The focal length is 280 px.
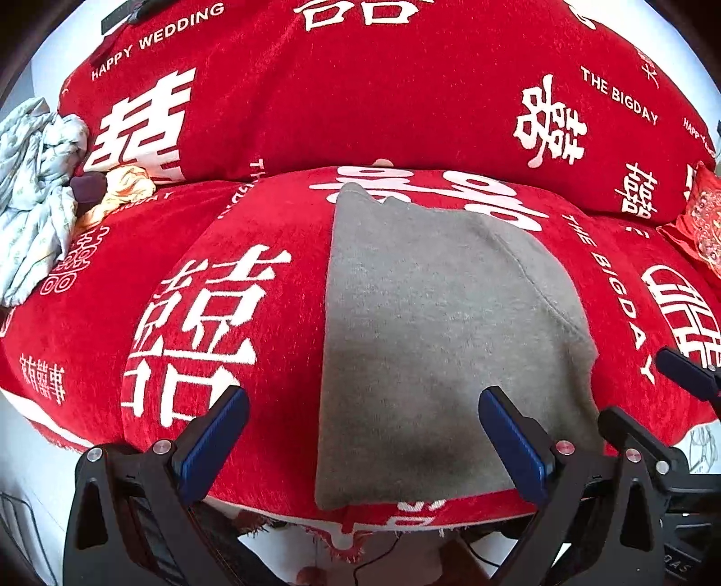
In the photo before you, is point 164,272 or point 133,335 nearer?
point 133,335

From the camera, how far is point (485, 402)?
100 mm

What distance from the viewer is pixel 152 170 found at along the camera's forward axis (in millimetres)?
434

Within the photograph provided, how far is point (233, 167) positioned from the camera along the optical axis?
1.572ft

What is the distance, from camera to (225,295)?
25.1 cm

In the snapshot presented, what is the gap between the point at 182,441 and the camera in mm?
69

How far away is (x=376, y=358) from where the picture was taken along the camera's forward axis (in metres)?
0.160

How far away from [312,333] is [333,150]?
0.387 m

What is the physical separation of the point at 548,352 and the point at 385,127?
1.432ft

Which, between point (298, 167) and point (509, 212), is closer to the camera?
point (509, 212)

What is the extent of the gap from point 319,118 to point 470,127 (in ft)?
0.878

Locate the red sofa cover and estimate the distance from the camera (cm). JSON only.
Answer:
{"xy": [235, 225], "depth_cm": 35.1}

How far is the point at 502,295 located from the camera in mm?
185

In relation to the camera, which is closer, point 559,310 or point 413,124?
point 559,310

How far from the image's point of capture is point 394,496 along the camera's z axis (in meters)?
0.127

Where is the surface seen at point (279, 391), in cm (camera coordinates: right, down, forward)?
(-6.4, 6.5, 20.0)

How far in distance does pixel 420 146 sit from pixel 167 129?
20.66 inches

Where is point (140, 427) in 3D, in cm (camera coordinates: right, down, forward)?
(-21.8, 11.8, 19.0)
